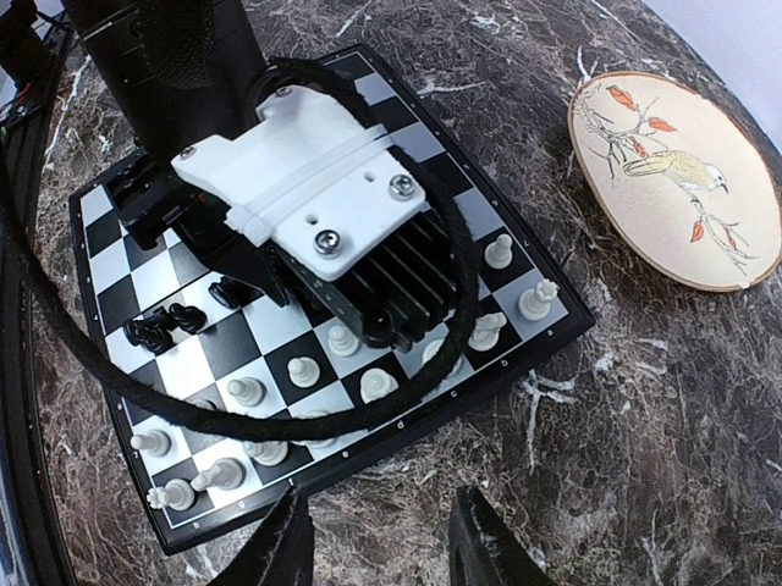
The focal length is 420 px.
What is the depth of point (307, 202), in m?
0.10
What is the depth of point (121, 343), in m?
0.23
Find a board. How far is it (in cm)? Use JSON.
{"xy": [251, 341], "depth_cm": 22.4}
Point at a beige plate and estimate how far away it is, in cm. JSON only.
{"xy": [679, 180], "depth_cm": 25.2}
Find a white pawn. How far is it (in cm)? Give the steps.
Position in the image: (535, 299)
Edges: (522, 292), (550, 306)
Size in the image = sqrt((550 - 522)^2 + (306 - 292)^2) = 31 px
Actual size: about 1.7 cm
Depth = focal length * actual size / size in the image = 420 * 1.7 / 31 = 23.0 cm
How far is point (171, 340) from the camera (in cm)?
22.7
